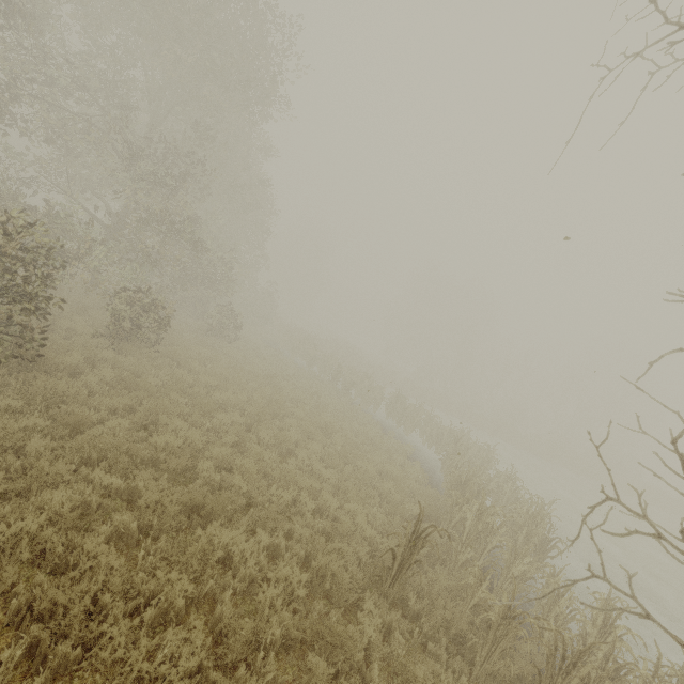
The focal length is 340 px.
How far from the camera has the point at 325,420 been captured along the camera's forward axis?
13.7m

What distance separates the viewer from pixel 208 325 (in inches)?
768

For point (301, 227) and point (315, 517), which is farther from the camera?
point (301, 227)

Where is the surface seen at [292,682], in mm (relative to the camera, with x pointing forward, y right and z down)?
(4395, -639, 4374)

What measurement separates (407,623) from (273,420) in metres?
7.10

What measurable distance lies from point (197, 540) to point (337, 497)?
12.9 feet

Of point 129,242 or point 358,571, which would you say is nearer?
point 358,571

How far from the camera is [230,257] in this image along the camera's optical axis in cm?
2055

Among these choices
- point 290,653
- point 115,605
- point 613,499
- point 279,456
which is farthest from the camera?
point 279,456

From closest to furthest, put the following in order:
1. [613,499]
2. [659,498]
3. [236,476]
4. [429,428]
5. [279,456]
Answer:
1. [613,499]
2. [236,476]
3. [279,456]
4. [429,428]
5. [659,498]

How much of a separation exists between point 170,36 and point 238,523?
18839 millimetres

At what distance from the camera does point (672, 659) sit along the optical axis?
9188 millimetres

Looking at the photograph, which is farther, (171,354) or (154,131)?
(154,131)

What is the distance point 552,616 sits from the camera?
6445mm

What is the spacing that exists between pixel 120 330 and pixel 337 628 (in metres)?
11.6

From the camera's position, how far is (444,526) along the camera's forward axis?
9289 mm

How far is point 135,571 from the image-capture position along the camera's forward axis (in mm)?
4906

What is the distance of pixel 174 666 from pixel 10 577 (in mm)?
2092

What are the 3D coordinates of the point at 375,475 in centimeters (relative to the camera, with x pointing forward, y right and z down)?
(1112, 109, 433)

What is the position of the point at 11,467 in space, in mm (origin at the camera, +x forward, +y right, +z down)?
(5016, -4851, 1842)

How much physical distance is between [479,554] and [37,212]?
20.9m

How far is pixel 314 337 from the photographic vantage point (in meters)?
33.9
